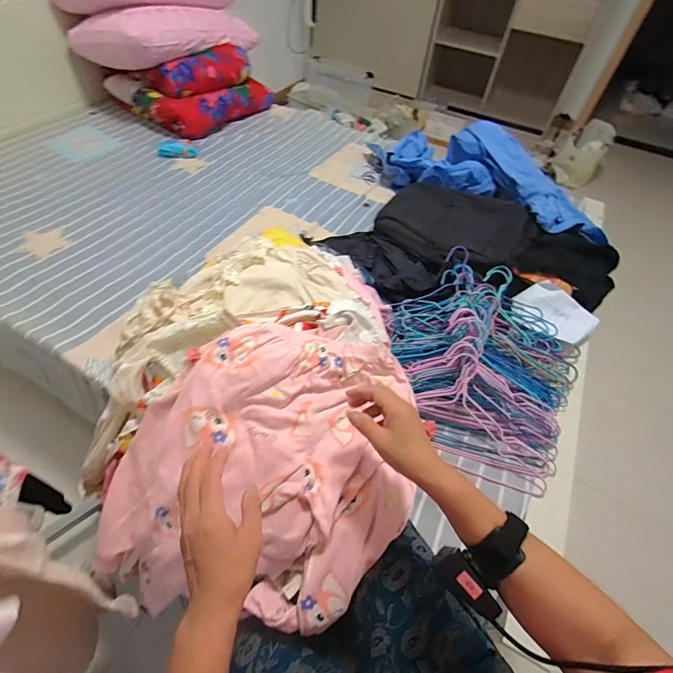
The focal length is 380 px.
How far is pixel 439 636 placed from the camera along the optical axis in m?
0.449

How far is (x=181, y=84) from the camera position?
57.74 inches

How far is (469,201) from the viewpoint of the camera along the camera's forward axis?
3.876ft

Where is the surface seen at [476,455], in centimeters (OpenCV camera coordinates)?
(29.7, 25.3, 79.7)

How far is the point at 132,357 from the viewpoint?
2.002 ft

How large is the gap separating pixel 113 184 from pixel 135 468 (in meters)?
1.161

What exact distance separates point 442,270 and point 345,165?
788 millimetres

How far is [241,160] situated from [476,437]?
1299mm

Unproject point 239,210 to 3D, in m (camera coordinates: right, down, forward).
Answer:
(-0.331, -0.428, 1.278)

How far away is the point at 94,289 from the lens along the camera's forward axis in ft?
3.349

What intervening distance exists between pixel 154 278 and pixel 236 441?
2.374 ft

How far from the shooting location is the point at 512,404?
816 mm

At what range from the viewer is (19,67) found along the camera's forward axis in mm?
1393

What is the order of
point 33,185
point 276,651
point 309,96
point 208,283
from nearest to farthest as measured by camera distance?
point 276,651, point 208,283, point 33,185, point 309,96

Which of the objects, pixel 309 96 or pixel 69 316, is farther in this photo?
pixel 309 96

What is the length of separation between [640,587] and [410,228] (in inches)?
55.26

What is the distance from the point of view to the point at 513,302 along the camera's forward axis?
3.223 feet

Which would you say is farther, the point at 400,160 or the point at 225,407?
the point at 400,160

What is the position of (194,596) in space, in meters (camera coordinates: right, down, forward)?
(-0.128, 0.234, 0.339)

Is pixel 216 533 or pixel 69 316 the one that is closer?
pixel 216 533

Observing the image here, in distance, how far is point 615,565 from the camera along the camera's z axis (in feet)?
4.245

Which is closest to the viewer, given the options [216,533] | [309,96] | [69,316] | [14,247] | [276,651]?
[216,533]

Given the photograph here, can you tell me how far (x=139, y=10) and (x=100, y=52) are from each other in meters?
0.218
